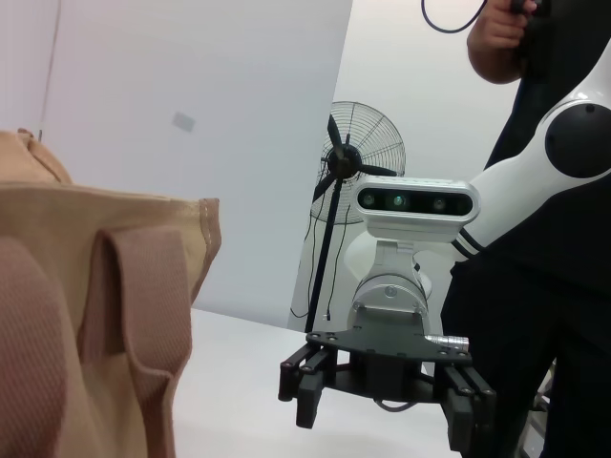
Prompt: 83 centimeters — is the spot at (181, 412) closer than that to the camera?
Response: yes

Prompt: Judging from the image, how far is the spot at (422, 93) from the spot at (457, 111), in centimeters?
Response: about 13 centimeters

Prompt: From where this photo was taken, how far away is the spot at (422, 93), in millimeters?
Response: about 1968 millimeters

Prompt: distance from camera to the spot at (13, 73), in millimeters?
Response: about 769 millimeters

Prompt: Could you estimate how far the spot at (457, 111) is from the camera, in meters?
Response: about 1.98 meters

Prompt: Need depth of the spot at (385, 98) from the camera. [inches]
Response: about 78 inches

